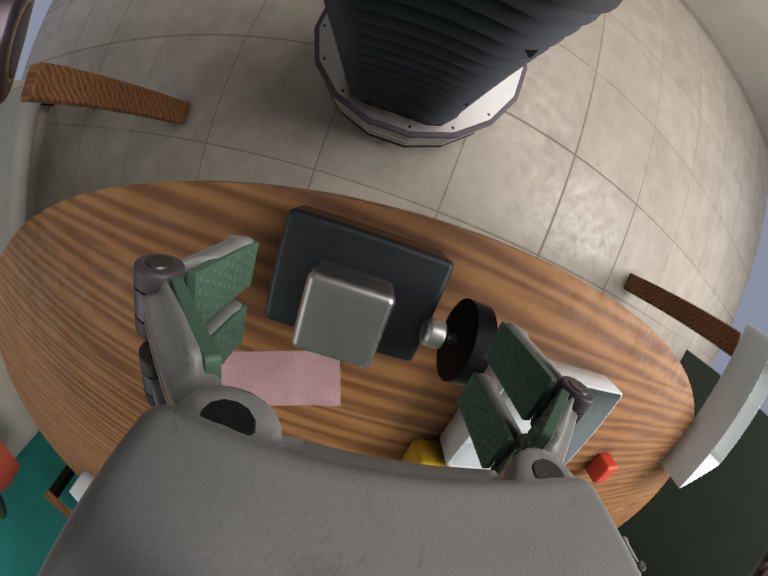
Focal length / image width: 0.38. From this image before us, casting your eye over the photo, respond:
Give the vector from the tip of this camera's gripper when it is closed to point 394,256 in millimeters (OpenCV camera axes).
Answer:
(15, -44, 95)

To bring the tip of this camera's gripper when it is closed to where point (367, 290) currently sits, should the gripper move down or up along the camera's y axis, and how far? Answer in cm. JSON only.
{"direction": "up", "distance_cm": 1.9}

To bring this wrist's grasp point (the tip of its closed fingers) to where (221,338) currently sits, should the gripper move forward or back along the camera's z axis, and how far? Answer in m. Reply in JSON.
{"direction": "back", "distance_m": 0.030}

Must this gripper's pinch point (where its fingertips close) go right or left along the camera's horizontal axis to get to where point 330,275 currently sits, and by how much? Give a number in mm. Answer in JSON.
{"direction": "left", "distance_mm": 25}

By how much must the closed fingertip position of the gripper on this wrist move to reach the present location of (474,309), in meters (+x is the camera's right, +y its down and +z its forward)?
(0.071, -0.005, 0.072)

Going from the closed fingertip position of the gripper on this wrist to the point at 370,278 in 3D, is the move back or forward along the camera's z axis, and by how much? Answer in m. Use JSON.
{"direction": "forward", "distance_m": 0.061}

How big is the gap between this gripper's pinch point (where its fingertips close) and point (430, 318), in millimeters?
91

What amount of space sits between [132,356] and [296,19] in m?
1.150

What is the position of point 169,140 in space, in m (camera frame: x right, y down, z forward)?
(-0.850, -0.585, 0.828)

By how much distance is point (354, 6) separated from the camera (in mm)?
211

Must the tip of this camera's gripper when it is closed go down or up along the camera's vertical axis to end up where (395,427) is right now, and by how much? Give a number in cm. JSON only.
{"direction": "down", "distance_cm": 15.8}

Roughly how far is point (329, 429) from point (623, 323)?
427 mm

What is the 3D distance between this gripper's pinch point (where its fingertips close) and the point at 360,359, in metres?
0.062

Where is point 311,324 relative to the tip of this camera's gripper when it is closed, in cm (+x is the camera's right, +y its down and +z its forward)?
(-3.8, 0.2, 4.6)

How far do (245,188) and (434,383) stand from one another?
0.946 ft

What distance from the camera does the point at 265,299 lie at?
0.279 m

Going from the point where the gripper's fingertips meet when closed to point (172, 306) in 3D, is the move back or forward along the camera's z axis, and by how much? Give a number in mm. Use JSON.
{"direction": "back", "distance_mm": 75}

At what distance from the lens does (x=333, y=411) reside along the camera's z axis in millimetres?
331

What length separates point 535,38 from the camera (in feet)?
0.622

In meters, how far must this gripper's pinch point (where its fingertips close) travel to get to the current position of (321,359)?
0.194
